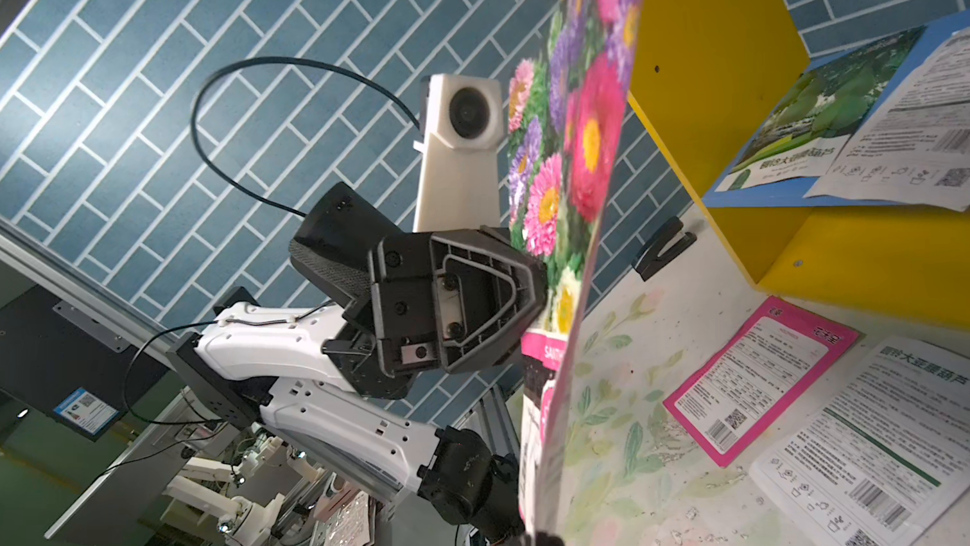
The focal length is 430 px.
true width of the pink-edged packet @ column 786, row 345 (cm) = 9.7
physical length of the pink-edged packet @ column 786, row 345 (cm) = 17.5
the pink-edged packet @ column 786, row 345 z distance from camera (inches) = 17.9
